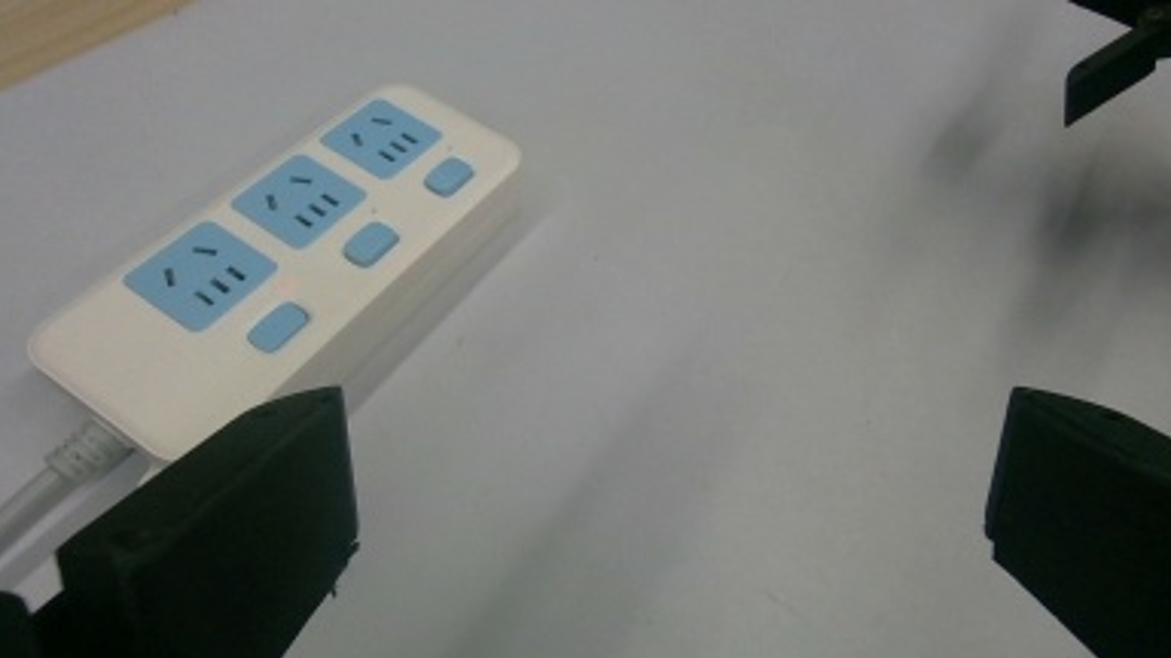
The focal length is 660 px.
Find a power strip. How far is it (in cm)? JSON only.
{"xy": [291, 254], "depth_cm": 22.1}
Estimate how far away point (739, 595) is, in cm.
21.8
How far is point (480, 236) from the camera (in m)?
0.26
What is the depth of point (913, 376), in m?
0.27
